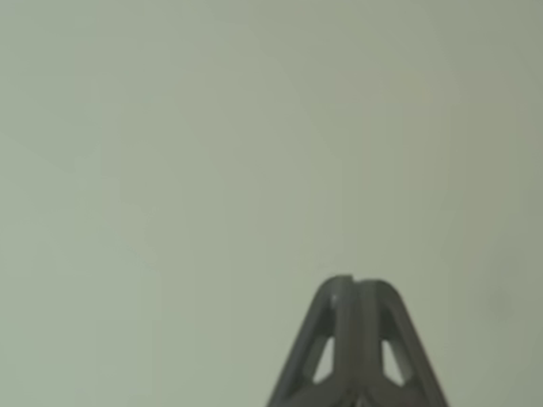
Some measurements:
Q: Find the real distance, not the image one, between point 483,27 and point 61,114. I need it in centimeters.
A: 43.2
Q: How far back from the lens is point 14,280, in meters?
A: 0.746
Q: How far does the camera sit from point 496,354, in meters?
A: 0.832
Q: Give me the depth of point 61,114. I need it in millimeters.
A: 688
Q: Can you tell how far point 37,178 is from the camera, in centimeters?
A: 70.8
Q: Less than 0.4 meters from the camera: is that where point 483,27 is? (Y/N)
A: N
